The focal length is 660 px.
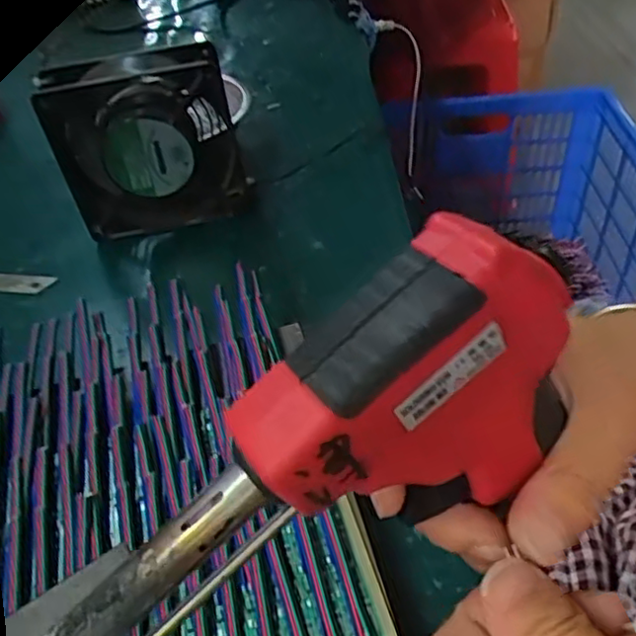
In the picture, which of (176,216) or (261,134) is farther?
(261,134)

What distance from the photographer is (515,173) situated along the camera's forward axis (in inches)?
50.87

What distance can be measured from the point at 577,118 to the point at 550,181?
0.147 meters

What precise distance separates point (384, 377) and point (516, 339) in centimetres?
4.0

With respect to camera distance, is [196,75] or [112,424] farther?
[196,75]

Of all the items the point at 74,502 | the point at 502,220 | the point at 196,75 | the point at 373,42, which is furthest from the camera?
the point at 502,220

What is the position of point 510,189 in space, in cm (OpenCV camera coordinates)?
(38.3, -25.7, 131.7)

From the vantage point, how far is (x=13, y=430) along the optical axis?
0.327 metres

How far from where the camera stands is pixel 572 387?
0.669 feet

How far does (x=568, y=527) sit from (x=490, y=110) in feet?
3.660

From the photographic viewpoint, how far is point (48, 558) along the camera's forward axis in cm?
28.3

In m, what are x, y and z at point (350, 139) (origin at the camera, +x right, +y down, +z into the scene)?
(0.026, -0.145, 0.539)

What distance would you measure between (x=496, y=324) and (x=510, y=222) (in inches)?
50.39

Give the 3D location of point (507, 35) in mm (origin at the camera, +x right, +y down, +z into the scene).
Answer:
(399, -596, 1393)

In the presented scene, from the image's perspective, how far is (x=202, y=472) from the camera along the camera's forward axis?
0.299 metres

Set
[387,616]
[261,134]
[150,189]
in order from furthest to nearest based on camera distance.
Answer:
[261,134] → [150,189] → [387,616]

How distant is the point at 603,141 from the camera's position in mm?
1177

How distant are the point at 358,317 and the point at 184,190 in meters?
0.344

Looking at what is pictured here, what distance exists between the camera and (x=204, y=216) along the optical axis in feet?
1.610

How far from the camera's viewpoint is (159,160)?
45.4cm

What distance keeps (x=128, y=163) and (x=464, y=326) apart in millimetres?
358

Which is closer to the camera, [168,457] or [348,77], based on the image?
[168,457]

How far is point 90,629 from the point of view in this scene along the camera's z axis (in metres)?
0.152
